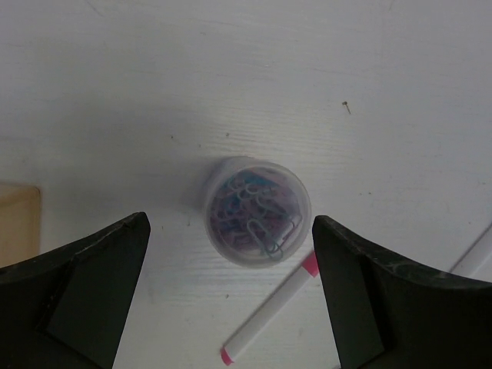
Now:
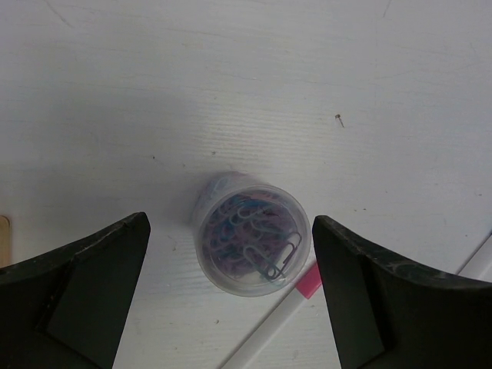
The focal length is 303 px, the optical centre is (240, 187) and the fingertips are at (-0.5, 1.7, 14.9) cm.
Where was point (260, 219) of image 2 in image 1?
[265, 197]
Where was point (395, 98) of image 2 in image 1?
[400, 87]
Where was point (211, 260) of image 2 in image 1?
[219, 232]
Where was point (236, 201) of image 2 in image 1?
[245, 178]
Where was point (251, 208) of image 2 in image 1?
[259, 186]
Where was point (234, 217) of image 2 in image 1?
[242, 192]
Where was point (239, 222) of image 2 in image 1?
[246, 197]
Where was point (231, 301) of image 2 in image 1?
[240, 275]
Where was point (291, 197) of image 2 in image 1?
[297, 180]
